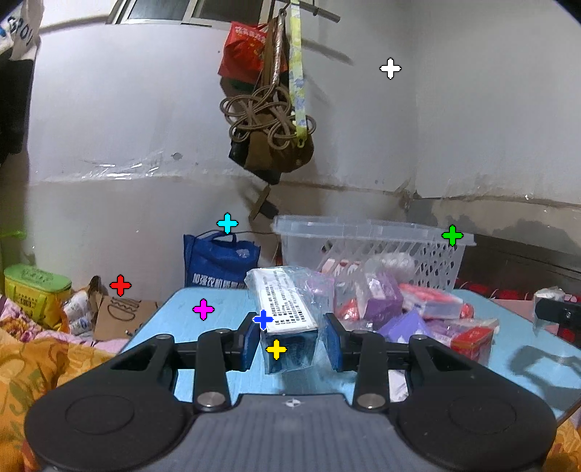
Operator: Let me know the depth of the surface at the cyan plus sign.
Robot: 0.991 metres or so.
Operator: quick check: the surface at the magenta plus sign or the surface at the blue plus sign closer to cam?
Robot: That's the surface at the blue plus sign.
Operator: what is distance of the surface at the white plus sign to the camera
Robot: I'd say 1.167 metres.
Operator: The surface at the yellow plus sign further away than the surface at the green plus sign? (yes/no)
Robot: No.
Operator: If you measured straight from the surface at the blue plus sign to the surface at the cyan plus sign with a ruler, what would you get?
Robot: Somewhere around 0.895 metres.
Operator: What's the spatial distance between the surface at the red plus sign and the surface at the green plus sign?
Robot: ~1.005 metres
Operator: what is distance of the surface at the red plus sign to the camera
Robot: Somewhere near 0.853 metres.
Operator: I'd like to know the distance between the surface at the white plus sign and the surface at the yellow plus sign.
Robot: It comes to 1.626 metres.
